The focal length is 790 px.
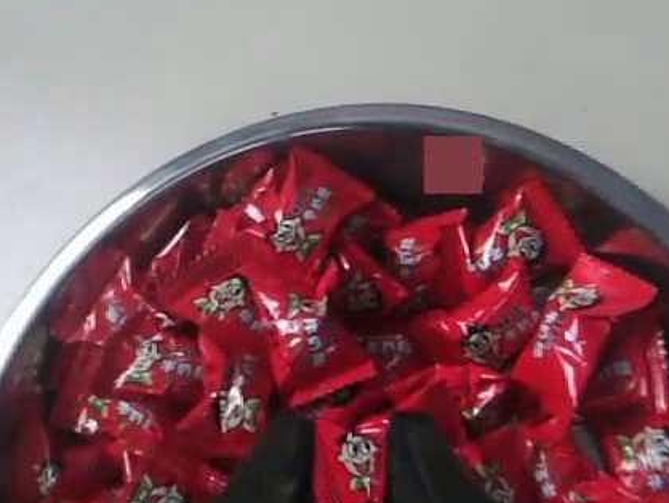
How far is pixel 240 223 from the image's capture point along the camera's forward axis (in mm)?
250

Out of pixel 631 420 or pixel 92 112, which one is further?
pixel 92 112

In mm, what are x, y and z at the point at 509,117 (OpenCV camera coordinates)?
(60, -46, 270)

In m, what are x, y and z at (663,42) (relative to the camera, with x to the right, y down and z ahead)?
(0.111, -0.070, 0.265)

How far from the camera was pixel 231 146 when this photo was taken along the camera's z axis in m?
0.250

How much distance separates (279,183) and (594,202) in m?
0.096

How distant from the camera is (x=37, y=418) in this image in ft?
0.815

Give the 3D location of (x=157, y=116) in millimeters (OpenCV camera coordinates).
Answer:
(-68, -52, 306)

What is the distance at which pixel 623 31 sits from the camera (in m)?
0.270

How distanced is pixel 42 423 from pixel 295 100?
0.462 ft

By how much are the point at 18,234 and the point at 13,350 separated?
0.073 m

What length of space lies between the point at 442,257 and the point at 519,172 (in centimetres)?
3.4

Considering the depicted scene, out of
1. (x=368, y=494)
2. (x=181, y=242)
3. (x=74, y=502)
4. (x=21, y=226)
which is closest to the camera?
(x=368, y=494)

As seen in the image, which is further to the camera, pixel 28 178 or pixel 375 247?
pixel 28 178

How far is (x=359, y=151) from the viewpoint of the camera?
0.247 metres

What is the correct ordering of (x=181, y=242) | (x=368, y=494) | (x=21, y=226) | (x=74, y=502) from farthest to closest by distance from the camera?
1. (x=21, y=226)
2. (x=181, y=242)
3. (x=74, y=502)
4. (x=368, y=494)

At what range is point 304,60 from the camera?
298 mm

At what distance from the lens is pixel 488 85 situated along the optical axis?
27.6 cm

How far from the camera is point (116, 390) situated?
0.232 meters

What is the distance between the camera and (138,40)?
12.63 inches

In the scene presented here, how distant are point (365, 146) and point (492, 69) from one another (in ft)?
0.210

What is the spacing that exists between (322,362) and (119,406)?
0.222 ft

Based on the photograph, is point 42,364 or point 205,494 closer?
point 205,494
